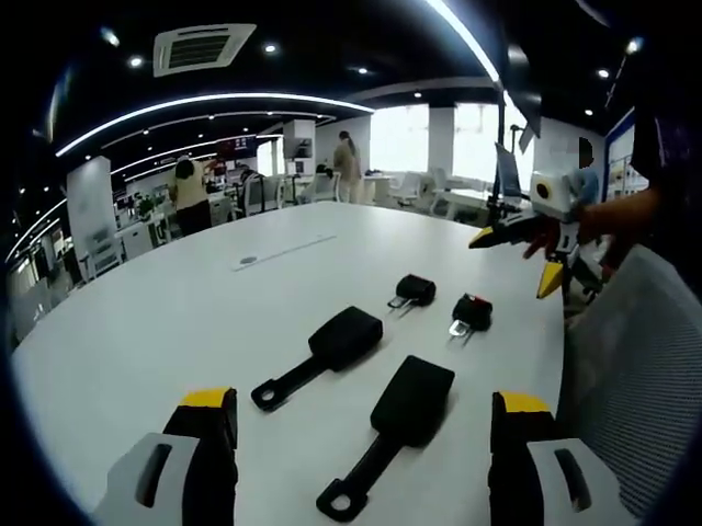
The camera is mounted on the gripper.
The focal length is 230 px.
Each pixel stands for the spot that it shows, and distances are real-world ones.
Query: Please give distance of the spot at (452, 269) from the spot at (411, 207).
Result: 293.0 centimetres
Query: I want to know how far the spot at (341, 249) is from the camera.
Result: 53.6 centimetres
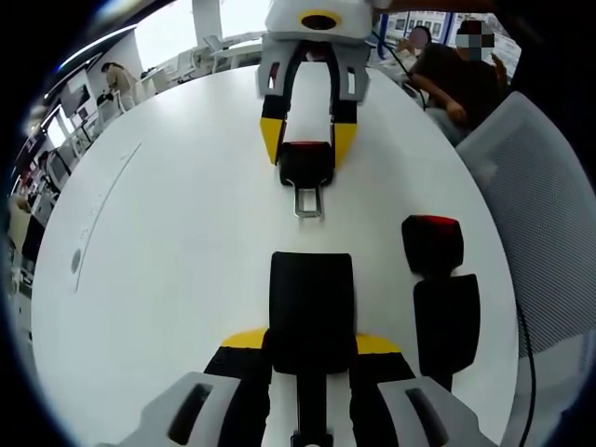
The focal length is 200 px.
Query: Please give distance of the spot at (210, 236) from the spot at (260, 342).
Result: 10.8 centimetres
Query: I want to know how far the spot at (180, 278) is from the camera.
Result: 14.1 centimetres
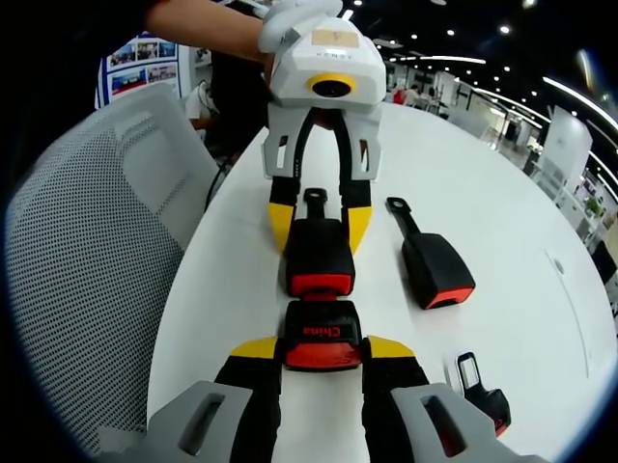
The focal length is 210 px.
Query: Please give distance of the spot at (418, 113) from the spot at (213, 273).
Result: 143.2 centimetres
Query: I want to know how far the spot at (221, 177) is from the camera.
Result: 29.6 centimetres
